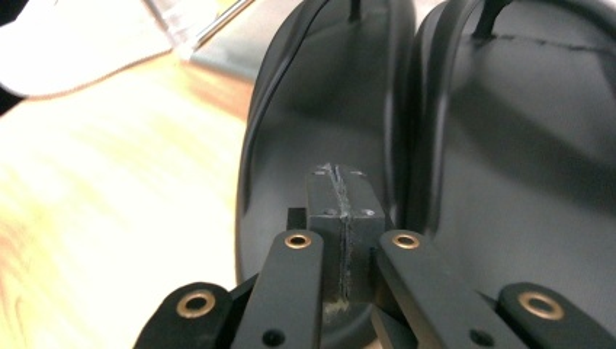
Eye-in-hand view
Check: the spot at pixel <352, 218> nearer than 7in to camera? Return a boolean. True
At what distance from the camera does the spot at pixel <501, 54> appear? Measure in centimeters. 24.3cm.
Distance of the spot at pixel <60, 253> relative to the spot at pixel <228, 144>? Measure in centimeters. 14.5cm.
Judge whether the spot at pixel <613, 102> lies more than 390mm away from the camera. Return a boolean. False
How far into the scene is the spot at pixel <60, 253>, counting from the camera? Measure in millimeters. 229mm.
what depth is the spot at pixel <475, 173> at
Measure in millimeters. 197mm.
